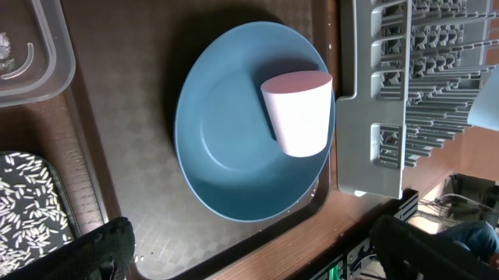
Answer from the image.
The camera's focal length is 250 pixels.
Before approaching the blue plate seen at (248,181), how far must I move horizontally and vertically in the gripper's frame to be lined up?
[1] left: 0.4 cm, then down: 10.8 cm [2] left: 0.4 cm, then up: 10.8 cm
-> 1
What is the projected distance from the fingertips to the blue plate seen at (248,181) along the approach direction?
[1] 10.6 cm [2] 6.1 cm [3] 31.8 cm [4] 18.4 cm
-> 4
